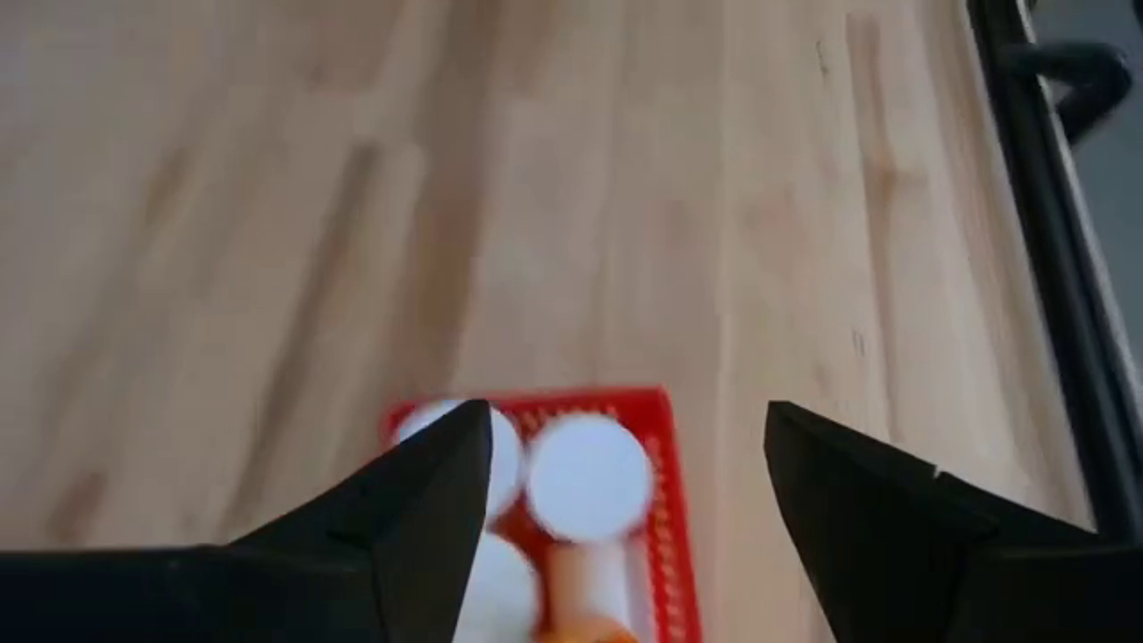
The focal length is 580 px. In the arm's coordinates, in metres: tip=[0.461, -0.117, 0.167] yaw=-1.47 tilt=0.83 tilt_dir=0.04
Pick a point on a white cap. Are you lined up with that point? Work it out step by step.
White cap: at (590, 470)
Going straight down, the gripper lands at: (593, 512)
Offset right in the image: about -0.001 m
Offset up in the image: about 0.014 m
Image right, in the arm's axes = (cos(yaw), sin(yaw)) = (cos(-1.47), sin(-1.47)) = (0.101, -0.995)
Image up, in the arm's axes = (-sin(yaw), cos(yaw)) = (0.995, 0.101)
Move = offset right * image right + offset up * image up = -0.001 * (0.101, -0.995) + 0.014 * (0.995, 0.101) = (0.014, 0.002) m
Goal = tip + move = (0.461, -0.117) + (0.014, 0.002) = (0.475, -0.115) m
Distance to move = sqrt(0.014^2 + 0.002^2) = 0.014 m
Lined up (within 0.02 m)? 0.014 < 0.02, so yes
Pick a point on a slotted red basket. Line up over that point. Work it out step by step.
Slotted red basket: at (636, 408)
Going straight down, the gripper lands at: (593, 512)
Offset right in the image: about 0.018 m
Offset up in the image: about 0.041 m
Image right, in the arm's axes = (cos(yaw), sin(yaw)) = (cos(-1.47), sin(-1.47)) = (0.101, -0.995)
Image up, in the arm's axes = (-sin(yaw), cos(yaw)) = (0.995, 0.101)
Move = offset right * image right + offset up * image up = 0.018 * (0.101, -0.995) + 0.041 * (0.995, 0.101) = (0.043, -0.014) m
Goal = tip + move = (0.461, -0.117) + (0.043, -0.014) = (0.504, -0.131) m
Distance to move = sqrt(0.043^2 + (-0.014)^2) = 0.045 m
Lined up already (within 0.02 m)? 0.045 >= 0.02, so no
